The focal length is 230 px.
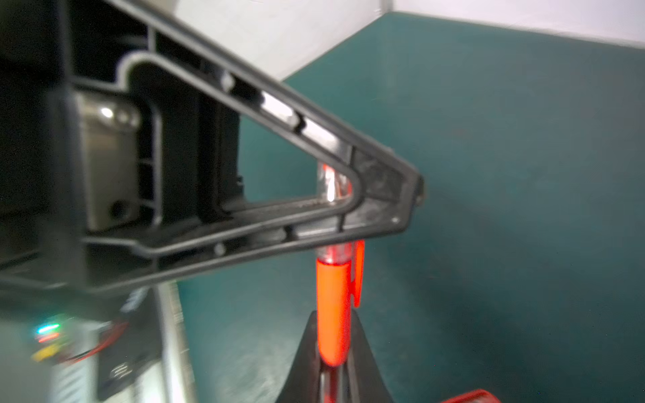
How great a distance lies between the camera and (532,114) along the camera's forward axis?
1.028ft

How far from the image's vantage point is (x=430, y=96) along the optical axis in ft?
1.260

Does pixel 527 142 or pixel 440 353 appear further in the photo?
pixel 527 142

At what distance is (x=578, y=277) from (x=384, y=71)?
0.417m

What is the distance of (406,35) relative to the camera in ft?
1.741

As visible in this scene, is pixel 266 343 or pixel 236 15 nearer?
pixel 266 343

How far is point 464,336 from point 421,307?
3.7cm

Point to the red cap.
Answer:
(333, 289)

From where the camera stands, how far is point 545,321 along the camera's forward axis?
0.187 metres

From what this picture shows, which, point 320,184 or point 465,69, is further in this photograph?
point 465,69

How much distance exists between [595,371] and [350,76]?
50.2cm

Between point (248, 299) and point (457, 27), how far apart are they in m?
0.636

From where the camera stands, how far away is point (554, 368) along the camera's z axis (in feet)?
0.559

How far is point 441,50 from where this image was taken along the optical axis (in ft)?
1.503

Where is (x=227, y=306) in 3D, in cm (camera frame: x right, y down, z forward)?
(-11.6, 11.6, 25.7)

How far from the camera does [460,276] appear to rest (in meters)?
0.220

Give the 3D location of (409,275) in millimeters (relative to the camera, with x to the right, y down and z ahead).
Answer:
(81, 75, 231)

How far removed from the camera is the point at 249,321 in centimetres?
24.2
